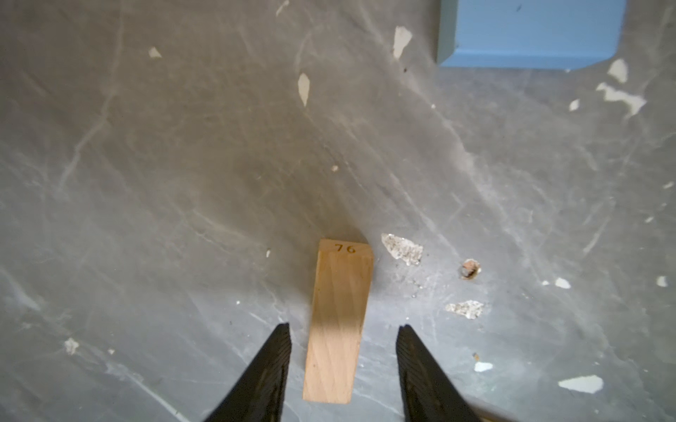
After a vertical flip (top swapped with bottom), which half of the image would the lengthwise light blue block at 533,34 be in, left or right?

Right.

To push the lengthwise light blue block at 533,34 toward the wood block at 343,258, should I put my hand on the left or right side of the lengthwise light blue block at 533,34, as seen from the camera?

Right.

